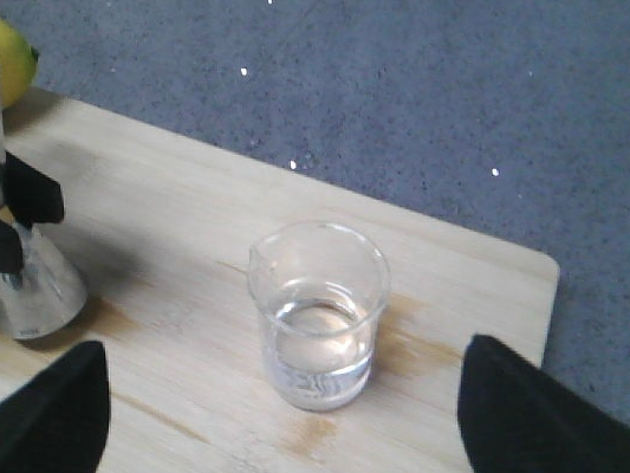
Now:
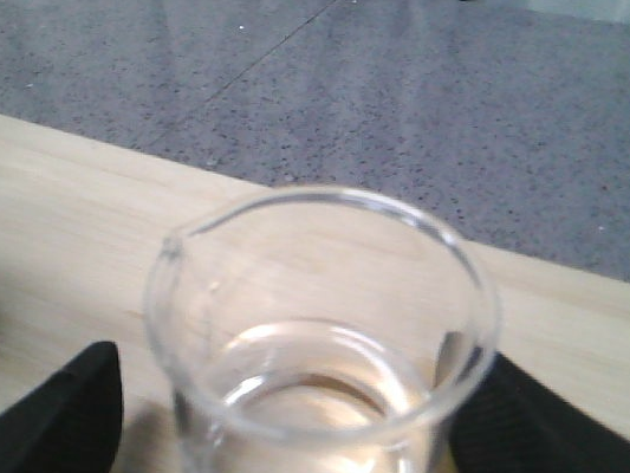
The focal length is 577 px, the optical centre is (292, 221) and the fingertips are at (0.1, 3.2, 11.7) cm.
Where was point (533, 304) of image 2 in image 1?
[451, 258]
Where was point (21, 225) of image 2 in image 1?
[143, 202]
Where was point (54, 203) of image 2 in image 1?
[160, 186]
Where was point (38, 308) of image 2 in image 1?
[165, 258]
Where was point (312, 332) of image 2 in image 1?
[317, 283]
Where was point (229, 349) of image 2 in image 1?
[278, 291]
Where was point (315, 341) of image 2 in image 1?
[318, 287]
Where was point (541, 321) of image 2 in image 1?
[455, 268]
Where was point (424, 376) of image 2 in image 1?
[367, 305]
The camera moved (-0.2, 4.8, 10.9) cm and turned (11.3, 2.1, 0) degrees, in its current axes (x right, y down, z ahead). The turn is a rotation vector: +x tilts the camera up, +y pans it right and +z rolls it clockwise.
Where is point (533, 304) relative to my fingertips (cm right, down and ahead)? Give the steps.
In image 1: (451, 258)
Lens distortion: small
With the camera's turn undone = (451, 258) rotated by (-11.3, -2.1, 0) degrees = (433, 374)
Parallax in x = 433 − 533 = -100 px
Pixels from centre = 433 − 292 = 141 px
Depth = (focal length × move right − pixels from centre × move ahead) ÷ parallax = (577 × (-0.2) − 141 × 10.9) ÷ (-100) = (-115.4 − 1536.9) ÷ (-100) = -1652.3 ÷ (-100) = 16.5 cm
Right of the camera = (x − centre x) × depth ÷ focal length = (533 − 292) × 16.5 ÷ 577 = 6.9 cm
Down from the camera = (y − centre y) × depth ÷ focal length = (304 − 221) × 16.5 ÷ 577 = 2.4 cm
Offset = (right, down, depth) − fingertips = (6.9, 2.4, 16.5) − (0.1, 3.2, 11.7) = (6.8, -0.8, 4.8) cm
Would closing now pinch that exact spot? no
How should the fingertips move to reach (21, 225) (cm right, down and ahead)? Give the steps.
In image 1: (143, 202)
Lens distortion: small
With the camera's turn undone = (143, 202) rotated by (-11.3, -2.1, 0) degrees = (118, 317)
Parallax in x = 118 − 21 = 97 px
Pixels from centre = 118 − 292 = -174 px
Depth = (focal length × move right − pixels from centre × move ahead) ÷ parallax = (577 × (-0.2) − (-174) × 10.9) ÷ 97 = (-115.4 − (-1896.6)) ÷ 97 = 1781.2 ÷ 97 = 18.4 cm
Right of the camera = (x − centre x) × depth ÷ focal length = (21 − 292) × 18.4 ÷ 577 = -8.6 cm
Down from the camera = (y − centre y) × depth ÷ focal length = (225 − 221) × 18.4 ÷ 577 = 0.1 cm
Offset = (right, down, depth) − fingertips = (-8.6, 0.1, 18.4) − (0.1, 3.2, 11.7) = (-8.7, -3.1, 6.7) cm
Would closing now pinch that exact spot? no
